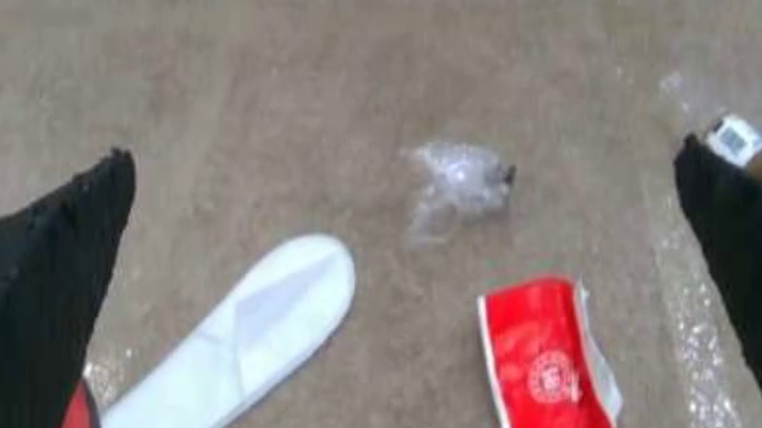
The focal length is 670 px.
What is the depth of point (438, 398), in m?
0.590
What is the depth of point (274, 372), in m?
0.610
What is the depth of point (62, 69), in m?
0.950
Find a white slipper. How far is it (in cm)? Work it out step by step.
Pixel: (233, 353)
Edge pixels: (193, 329), (260, 400)
Span in pixels = sqrt((260 - 193)^2 + (400 - 329)^2) = 98 px
Actual span ≈ 9.1 cm
Distance from the camera = focal length * actual span / span in pixels = 670 * 9.1 / 98 = 62.2 cm
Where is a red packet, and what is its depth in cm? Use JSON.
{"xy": [545, 397], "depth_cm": 54.9}
